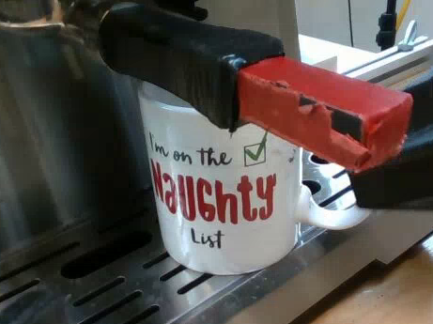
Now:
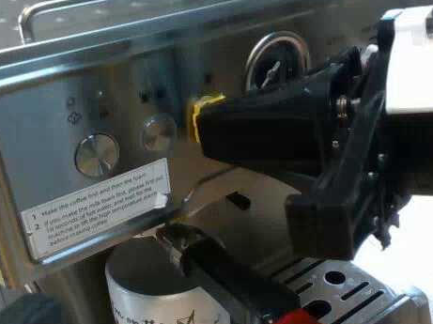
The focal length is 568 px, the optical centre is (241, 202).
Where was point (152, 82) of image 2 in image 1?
out of view
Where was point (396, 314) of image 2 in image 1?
hidden
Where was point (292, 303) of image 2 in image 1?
[271, 48]
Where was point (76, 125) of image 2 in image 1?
out of view
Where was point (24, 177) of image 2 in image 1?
out of view
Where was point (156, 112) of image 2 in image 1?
out of view
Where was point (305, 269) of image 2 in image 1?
hidden
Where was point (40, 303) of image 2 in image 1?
on the gripper
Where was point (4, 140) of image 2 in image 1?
out of view
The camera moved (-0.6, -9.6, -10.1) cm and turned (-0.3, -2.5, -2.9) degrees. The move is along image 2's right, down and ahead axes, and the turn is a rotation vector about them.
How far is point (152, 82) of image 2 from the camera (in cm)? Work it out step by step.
In image 1: out of view, so can't triangulate
Depth by eye ≈ 24.5 cm
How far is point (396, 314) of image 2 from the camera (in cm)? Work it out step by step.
In image 1: hidden, so can't triangulate
Depth by eye ≈ 46.6 cm
